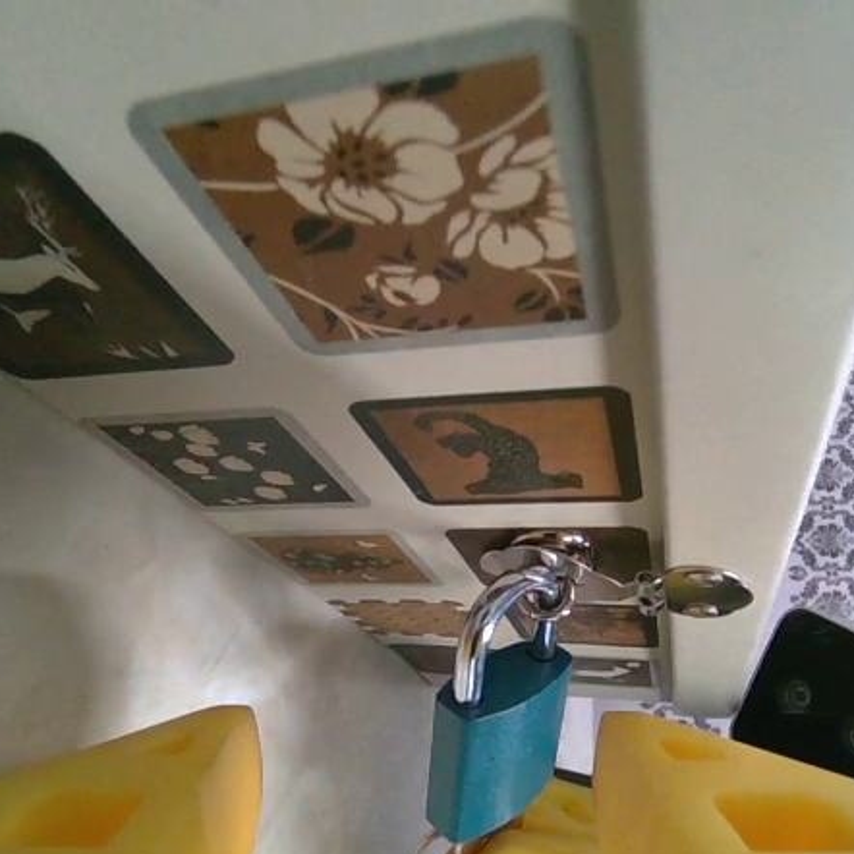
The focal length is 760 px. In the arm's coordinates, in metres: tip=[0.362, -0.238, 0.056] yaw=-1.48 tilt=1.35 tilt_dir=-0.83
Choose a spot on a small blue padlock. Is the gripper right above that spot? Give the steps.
Small blue padlock: at (497, 742)
Going straight down, the gripper lands at: (149, 730)
Error right in the image ≈ 0.019 m
Error up in the image ≈ -0.002 m
Image right, in the arm's axes = (cos(yaw), sin(yaw)) = (cos(-1.48), sin(-1.48)) = (0.091, -0.996)
Image up, in the arm's axes = (-sin(yaw), cos(yaw)) = (0.996, 0.091)
Move = error right × image right + error up × image up = 0.019 × (0.091, -0.996) + (-0.002) × (0.996, 0.091) = (0.000, -0.019) m
Target = tip + move = (0.362, -0.238) + (0.000, -0.019) = (0.362, -0.257) m
Distance to move = √(0.000² + (-0.019)²) = 0.019 m
Lined up (within 0.02 m)? 0.019 < 0.02, so yes
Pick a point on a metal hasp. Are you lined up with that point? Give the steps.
Metal hasp: at (553, 543)
Going straight down, the gripper lands at: (149, 730)
Error right in the image ≈ 0.017 m
Error up in the image ≈ 0.027 m
Image right, in the arm's axes = (cos(yaw), sin(yaw)) = (cos(-1.48), sin(-1.48)) = (0.091, -0.996)
Image up, in the arm's axes = (-sin(yaw), cos(yaw)) = (0.996, 0.091)
Move = error right × image right + error up × image up = 0.017 × (0.091, -0.996) + 0.027 × (0.996, 0.091) = (0.028, -0.014) m
Target = tip + move = (0.362, -0.238) + (0.028, -0.014) = (0.390, -0.252) m
Distance to move = √(0.028² + (-0.014)²) = 0.031 m
Lined up (within 0.02 m)? 0.031 ≥ 0.02, so no
